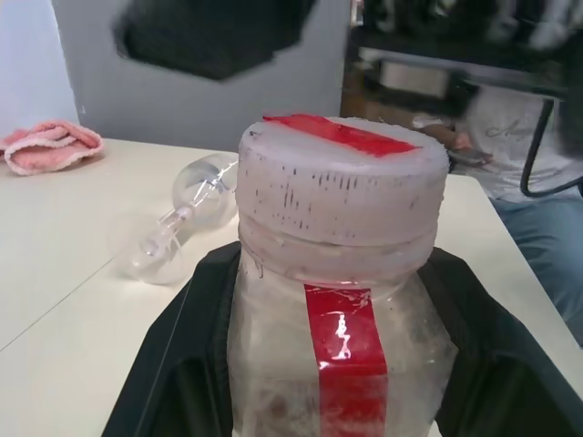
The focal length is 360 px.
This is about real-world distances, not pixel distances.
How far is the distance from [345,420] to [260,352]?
0.75 inches

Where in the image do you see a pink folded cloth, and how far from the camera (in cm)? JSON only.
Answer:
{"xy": [45, 147], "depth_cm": 51.9}

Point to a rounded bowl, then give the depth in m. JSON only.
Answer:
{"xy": [188, 213], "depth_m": 0.347}

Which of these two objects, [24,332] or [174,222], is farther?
[174,222]

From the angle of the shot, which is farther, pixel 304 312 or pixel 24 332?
pixel 24 332

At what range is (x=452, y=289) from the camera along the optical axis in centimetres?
6.7

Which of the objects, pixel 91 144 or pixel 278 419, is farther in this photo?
pixel 91 144

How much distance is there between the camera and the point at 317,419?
2.44 inches

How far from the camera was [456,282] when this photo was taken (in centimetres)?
6.8

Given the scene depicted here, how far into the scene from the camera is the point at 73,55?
72.4cm

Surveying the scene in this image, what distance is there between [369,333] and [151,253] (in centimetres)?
28.2

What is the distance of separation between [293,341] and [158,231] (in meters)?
0.270

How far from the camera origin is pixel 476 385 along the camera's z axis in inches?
2.36

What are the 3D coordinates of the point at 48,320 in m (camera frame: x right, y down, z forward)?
(-0.180, 0.075, 0.264)

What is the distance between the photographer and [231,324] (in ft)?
0.214

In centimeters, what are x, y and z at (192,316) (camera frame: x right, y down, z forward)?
(-1.7, 1.7, 6.3)

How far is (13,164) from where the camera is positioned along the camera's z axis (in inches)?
19.57

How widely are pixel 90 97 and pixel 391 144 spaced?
872 mm

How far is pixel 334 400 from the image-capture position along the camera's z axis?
60 mm
